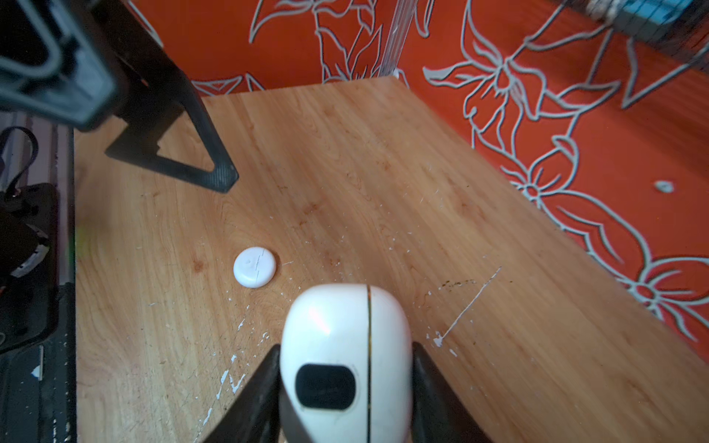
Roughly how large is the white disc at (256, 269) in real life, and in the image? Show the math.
True size ≈ 4.8 cm
Opposite edges: (240, 253), (268, 281)
Size in the image = √((268 − 240)² + (281 − 253)²) = 40 px
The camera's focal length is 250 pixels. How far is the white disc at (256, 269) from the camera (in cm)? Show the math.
Depth = focal length × true size ÷ size in the image = 250 × 4.8 ÷ 40 = 30.0 cm
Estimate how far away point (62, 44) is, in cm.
6.2
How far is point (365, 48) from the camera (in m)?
0.69
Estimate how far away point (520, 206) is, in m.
0.50
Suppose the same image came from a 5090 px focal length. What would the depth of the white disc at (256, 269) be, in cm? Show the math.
Depth = focal length × true size ÷ size in the image = 5090 × 4.8 ÷ 40 = 610.8 cm
